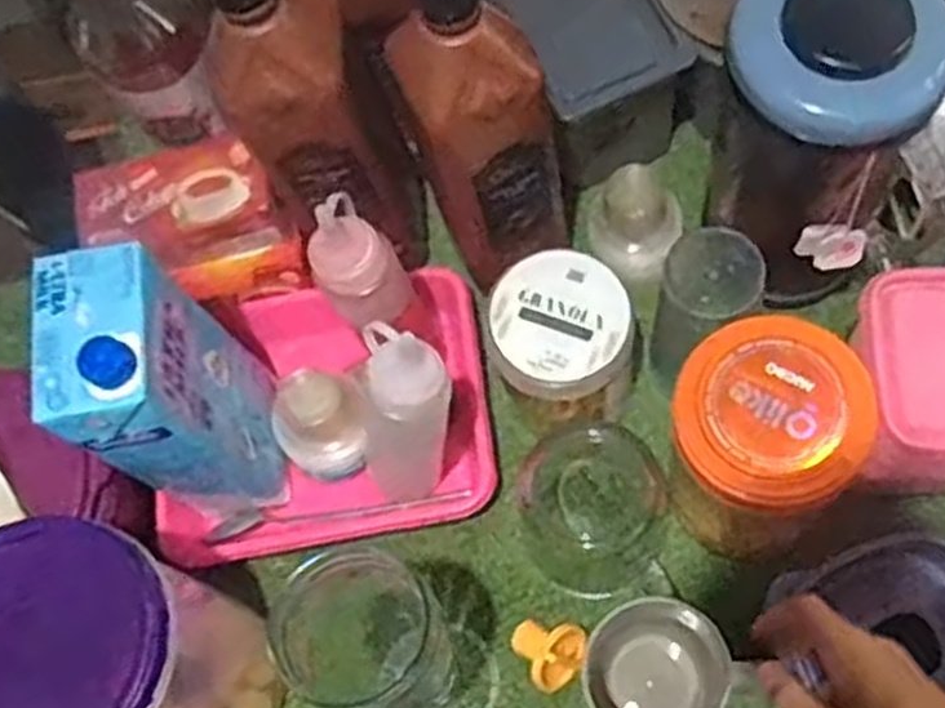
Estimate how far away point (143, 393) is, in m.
0.552
